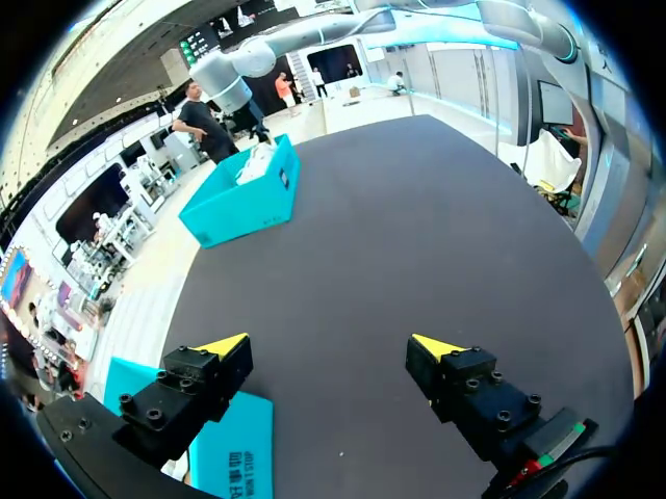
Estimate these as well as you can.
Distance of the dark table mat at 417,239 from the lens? 0.4 m
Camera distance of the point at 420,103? 3.8 m
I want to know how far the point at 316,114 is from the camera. 5.0 m
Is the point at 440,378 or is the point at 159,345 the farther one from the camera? the point at 159,345
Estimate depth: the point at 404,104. 3.9 m
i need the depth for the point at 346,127 3.5 m
